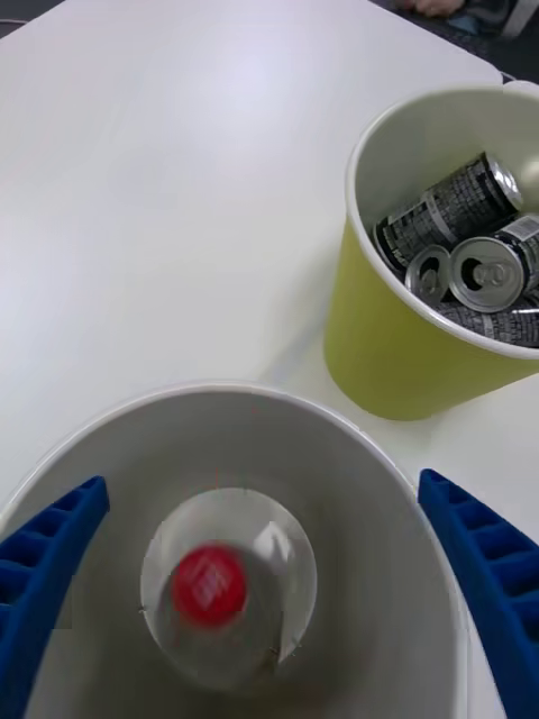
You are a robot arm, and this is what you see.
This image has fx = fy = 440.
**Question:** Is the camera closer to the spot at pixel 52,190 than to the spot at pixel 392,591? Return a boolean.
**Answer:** False

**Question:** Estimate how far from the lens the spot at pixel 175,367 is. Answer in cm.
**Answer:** The spot at pixel 175,367 lies at roughly 45.3 centimeters from the camera.

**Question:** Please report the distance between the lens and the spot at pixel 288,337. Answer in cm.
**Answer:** The z-distance from the camera to the spot at pixel 288,337 is 47.4 centimeters.

